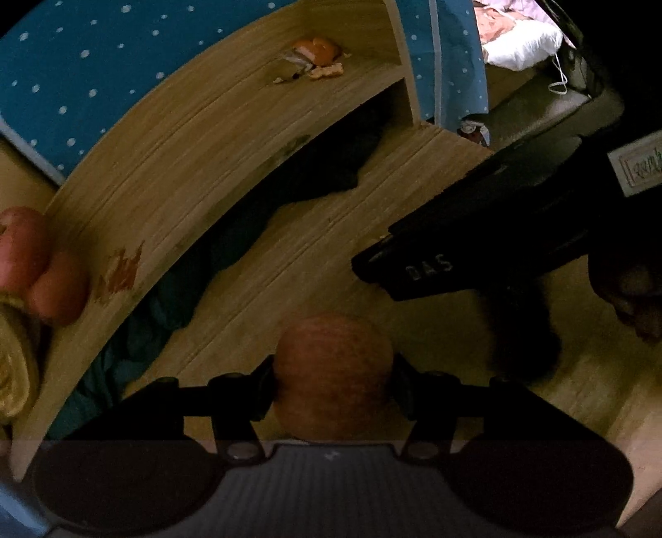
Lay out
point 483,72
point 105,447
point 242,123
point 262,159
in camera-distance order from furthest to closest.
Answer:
point 483,72 → point 242,123 → point 262,159 → point 105,447

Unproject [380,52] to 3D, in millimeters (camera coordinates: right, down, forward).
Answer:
(39, -198, 204)

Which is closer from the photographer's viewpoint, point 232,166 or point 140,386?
point 232,166

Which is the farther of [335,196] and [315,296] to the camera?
[335,196]

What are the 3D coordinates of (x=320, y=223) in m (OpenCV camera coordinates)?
(-0.011, -0.049, 0.239)

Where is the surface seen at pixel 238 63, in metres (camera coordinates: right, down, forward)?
(-0.087, -0.201, 0.216)

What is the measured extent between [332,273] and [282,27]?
239 millimetres

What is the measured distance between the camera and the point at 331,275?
21.7cm

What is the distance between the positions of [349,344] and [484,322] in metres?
0.096

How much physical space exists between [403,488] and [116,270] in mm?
247

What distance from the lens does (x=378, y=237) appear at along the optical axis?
21.7cm

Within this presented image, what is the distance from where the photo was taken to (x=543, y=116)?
41.99 inches

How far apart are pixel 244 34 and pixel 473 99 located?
1.063 feet

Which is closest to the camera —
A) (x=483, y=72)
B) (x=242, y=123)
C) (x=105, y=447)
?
(x=105, y=447)

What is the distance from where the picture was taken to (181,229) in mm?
192

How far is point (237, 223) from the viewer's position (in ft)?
0.749

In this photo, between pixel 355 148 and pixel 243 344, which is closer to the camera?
pixel 243 344

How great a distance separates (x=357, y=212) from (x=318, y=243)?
0.127ft

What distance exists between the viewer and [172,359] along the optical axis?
0.230 metres

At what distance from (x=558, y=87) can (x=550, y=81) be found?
0.058m

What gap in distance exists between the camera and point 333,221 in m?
0.236

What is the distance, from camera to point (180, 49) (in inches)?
7.24

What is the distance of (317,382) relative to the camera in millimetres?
118
